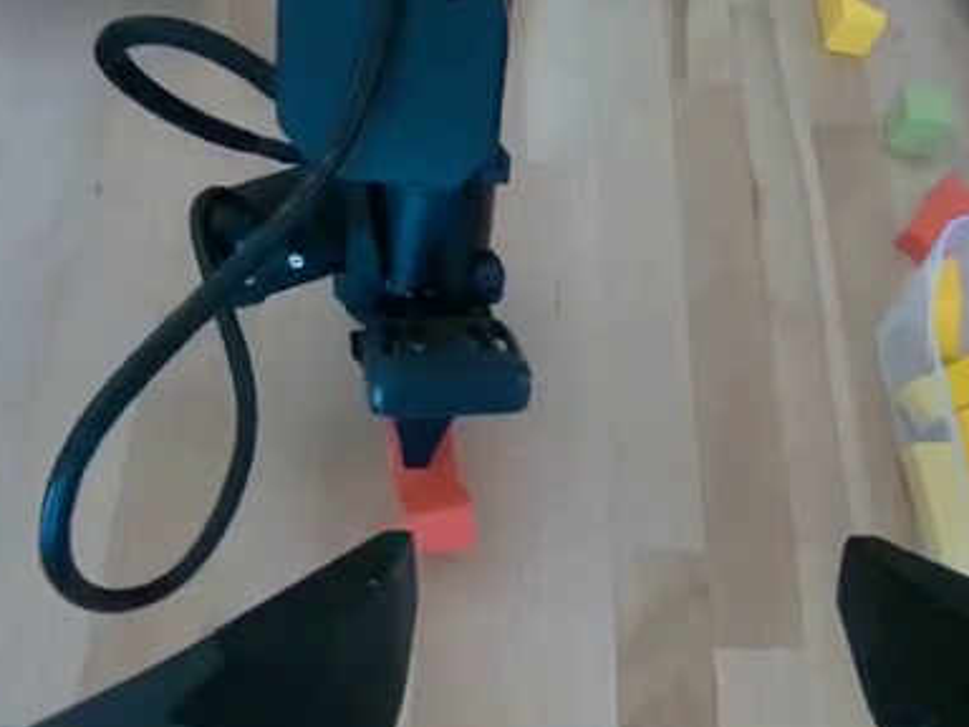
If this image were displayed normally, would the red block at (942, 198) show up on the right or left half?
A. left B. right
B
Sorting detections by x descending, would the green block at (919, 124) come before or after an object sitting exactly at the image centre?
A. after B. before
B
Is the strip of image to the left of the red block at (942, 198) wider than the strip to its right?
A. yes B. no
A
